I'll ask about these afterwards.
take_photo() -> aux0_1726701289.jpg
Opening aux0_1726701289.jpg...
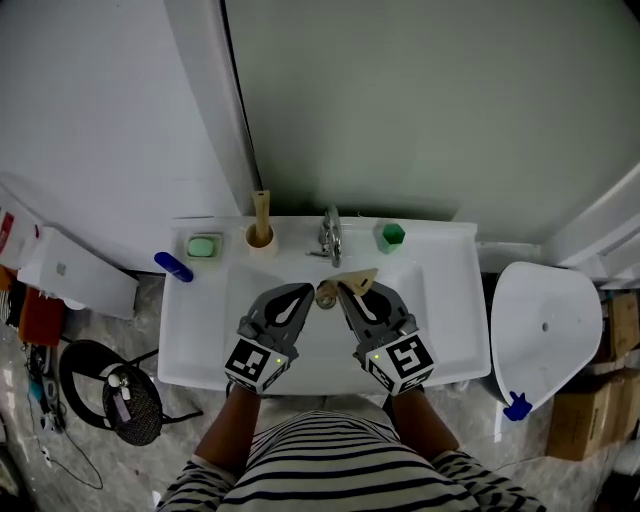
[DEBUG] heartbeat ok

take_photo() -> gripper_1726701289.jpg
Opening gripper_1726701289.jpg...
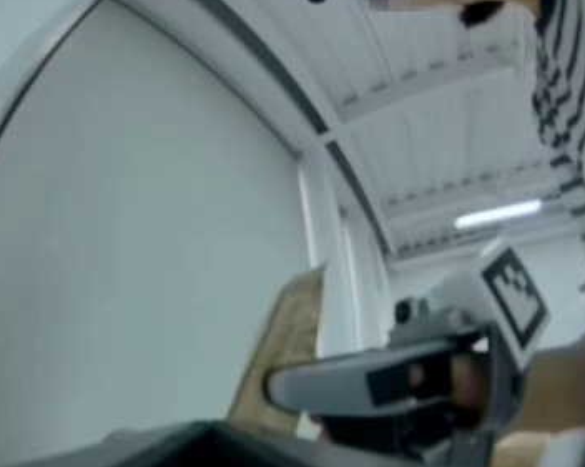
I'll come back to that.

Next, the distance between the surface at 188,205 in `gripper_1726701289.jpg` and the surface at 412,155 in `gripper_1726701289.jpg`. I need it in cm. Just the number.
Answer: 253.4
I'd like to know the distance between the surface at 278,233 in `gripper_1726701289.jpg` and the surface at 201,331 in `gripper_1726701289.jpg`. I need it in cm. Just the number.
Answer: 72.3
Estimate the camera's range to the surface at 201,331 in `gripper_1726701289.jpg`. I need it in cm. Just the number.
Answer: 61.0
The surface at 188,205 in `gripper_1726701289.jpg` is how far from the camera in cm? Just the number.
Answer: 73.6
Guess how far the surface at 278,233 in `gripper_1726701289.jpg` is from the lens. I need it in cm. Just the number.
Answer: 126.1
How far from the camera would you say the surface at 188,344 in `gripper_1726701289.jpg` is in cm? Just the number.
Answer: 55.0
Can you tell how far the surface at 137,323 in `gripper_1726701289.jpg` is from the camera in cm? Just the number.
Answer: 43.9
